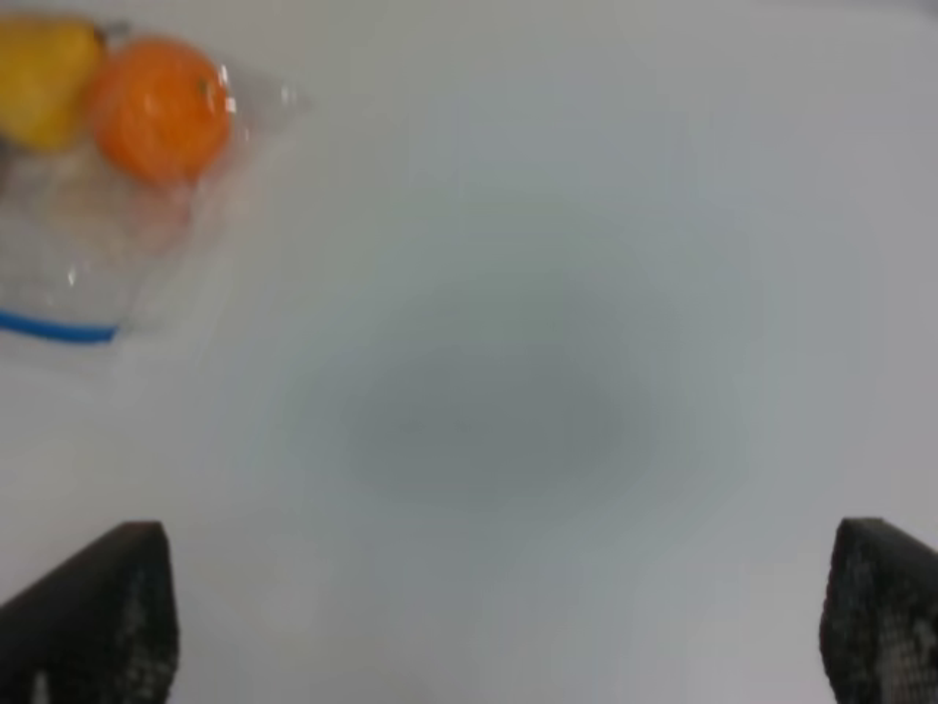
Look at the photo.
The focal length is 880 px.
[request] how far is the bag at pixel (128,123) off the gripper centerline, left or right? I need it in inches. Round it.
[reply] Looks like 7 inches to the left.
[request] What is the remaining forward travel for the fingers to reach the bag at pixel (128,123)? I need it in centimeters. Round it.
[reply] 40 centimeters more.
